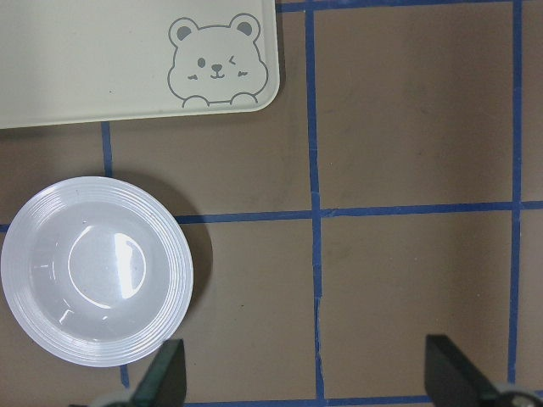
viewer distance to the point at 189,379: 49.7 cm
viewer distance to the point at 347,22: 44.7 cm
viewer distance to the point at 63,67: 45.5 cm
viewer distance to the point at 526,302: 47.8 cm
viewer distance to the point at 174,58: 45.1 cm
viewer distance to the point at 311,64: 45.3 cm
